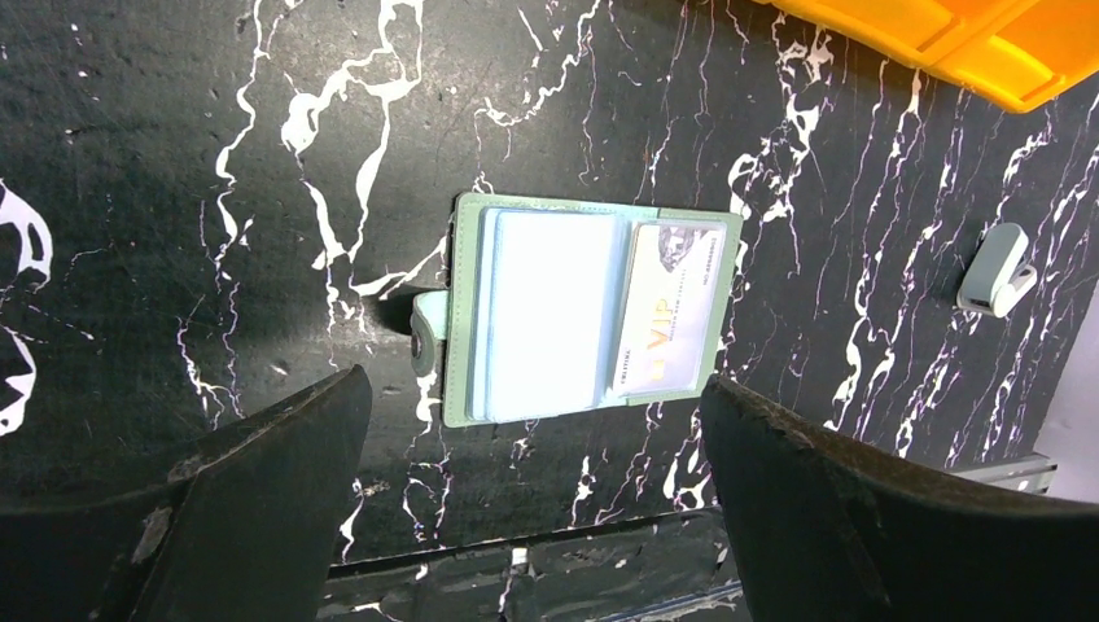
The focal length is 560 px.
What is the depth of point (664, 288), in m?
0.283
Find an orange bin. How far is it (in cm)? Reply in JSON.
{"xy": [1012, 48], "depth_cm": 29.5}
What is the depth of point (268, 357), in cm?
21.1
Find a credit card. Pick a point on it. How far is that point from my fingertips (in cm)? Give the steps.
Where the fingertips would meet: pixel (530, 383), depth ≈ 14.9 cm
Credit card: pixel (677, 249), depth ≈ 27.9 cm
Forward = object depth - fingertip depth = 27.9 - 14.9 = 13.0 cm
Right of the fingertips ≈ 7.1 cm
Down from the fingertips ≈ -5.1 cm
Straight-line distance = √(forward² + right² + down²) = √(13.0² + 7.1² + (-5.1)²) = 15.7 cm
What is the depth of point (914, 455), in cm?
47.8
